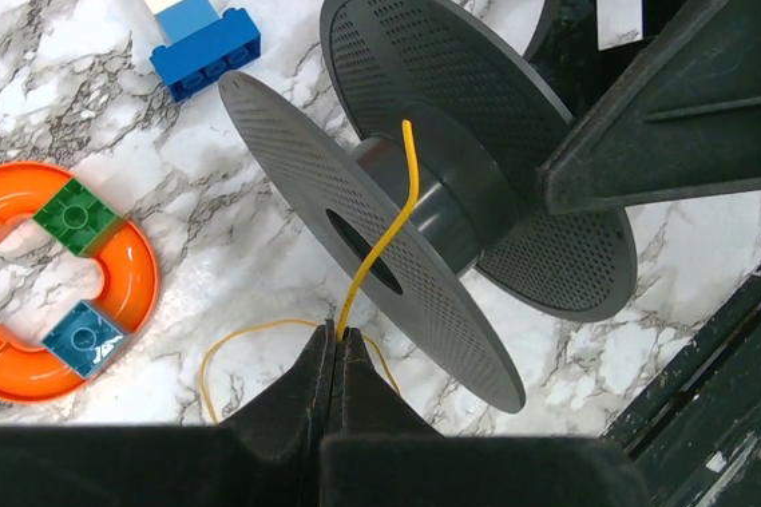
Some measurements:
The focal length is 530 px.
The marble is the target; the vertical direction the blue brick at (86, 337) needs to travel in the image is up.
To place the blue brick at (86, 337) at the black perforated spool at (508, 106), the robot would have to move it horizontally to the right in the image.
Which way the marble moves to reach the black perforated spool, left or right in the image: right.
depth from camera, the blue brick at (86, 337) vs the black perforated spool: farther
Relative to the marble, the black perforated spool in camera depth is closer.
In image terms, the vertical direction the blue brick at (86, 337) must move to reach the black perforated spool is up.
